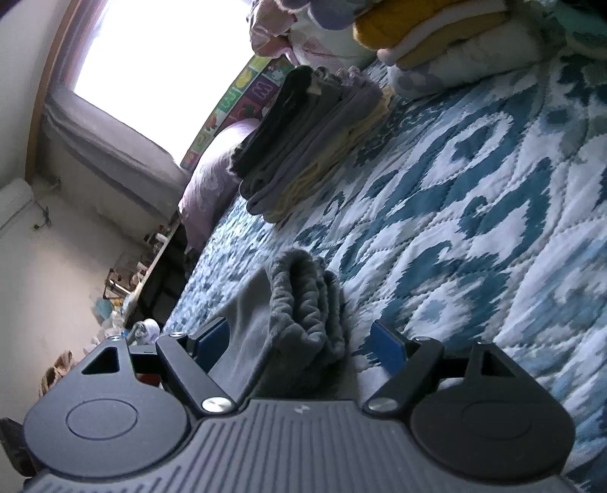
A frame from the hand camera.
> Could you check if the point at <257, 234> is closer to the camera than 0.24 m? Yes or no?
no
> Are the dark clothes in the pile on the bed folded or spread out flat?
Folded and stacked
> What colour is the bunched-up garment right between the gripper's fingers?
Grey
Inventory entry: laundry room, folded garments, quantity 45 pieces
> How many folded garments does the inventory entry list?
45 pieces
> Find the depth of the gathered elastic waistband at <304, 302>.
About 0.154 m.
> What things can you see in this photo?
A patterned bed cover, stacks of folded clothes, a bunched-up garment, a pillow, a bright window with a curtain, a cluttered shelf and a gripper.
